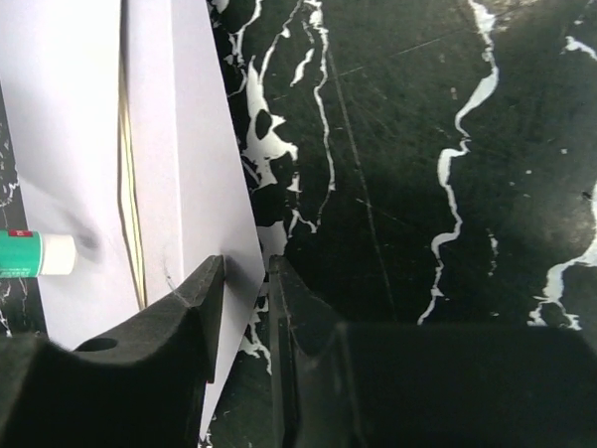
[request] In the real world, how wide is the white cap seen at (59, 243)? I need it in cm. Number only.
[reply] 1.3
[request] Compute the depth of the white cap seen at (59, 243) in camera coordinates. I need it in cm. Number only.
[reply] 18.2
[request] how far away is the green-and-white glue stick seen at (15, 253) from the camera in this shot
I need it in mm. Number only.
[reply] 169
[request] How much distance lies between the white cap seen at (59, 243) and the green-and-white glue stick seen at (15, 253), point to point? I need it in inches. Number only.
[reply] 0.7
